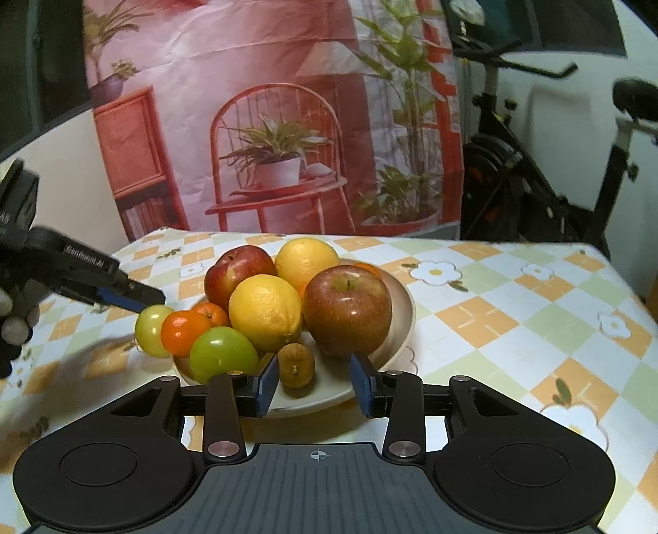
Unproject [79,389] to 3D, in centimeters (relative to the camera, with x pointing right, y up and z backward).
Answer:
(-22.7, -9.8, -21.9)

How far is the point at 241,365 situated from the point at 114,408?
0.12 m

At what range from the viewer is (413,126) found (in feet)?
3.05

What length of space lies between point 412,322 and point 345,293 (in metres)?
0.05

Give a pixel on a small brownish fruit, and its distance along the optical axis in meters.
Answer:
[296, 364], 0.187 meters

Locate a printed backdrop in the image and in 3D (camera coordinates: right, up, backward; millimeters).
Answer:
[267, 123], at (-140, 486, -811)

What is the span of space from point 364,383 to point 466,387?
0.117ft

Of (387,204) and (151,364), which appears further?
(387,204)

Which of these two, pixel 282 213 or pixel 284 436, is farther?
pixel 282 213

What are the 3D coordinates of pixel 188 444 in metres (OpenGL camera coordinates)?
(-0.082, -0.101, -0.168)

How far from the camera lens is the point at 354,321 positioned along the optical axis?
18.2 centimetres

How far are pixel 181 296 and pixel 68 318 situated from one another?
20.9 centimetres

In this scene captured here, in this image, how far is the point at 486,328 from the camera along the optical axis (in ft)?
0.72

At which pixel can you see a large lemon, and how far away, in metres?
(265, 312), 0.204 metres

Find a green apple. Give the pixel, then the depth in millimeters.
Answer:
[223,356], 180 millimeters

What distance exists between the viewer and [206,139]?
77.9 centimetres

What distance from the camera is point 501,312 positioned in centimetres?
23.1

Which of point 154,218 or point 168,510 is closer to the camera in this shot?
point 168,510

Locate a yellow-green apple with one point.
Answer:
(151, 329)

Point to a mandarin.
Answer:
[184,331]

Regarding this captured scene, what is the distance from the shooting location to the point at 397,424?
6.8 cm

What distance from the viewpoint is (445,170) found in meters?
1.03

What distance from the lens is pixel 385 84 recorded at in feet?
2.75
